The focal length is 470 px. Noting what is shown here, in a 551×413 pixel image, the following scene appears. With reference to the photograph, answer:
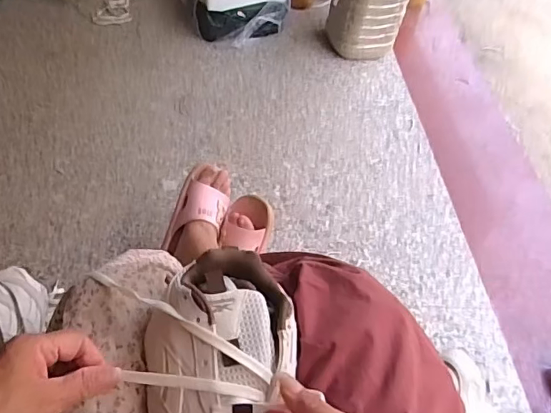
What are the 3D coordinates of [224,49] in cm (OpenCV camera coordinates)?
(-15.9, -47.5, 140.7)

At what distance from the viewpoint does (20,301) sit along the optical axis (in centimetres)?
73.1

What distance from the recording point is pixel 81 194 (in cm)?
100.2

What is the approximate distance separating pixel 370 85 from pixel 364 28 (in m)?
0.157

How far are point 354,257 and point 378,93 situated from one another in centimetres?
55.5

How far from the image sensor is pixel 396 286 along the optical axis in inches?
38.08

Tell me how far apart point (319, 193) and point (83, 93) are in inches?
26.78

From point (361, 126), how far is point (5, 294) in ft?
2.976

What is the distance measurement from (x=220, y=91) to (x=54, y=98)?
0.447m

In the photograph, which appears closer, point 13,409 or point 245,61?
point 13,409

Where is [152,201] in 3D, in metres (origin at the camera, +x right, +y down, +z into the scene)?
(-0.271, -0.012, 1.011)

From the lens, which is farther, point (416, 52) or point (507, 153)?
point (416, 52)

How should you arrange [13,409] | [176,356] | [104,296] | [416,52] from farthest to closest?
[416,52] → [104,296] → [176,356] → [13,409]

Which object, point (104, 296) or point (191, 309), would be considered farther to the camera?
point (104, 296)

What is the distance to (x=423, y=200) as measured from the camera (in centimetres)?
111.1

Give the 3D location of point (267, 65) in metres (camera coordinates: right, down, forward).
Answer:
(-0.028, -0.409, 1.369)

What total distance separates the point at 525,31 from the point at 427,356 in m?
1.543

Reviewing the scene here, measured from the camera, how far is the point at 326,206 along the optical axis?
3.502ft

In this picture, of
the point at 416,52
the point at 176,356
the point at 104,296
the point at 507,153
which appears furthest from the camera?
the point at 416,52

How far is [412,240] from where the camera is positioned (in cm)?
103.9

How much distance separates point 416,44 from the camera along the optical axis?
154.2 cm

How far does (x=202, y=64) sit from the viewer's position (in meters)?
1.339

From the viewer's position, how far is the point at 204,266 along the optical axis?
0.423 meters
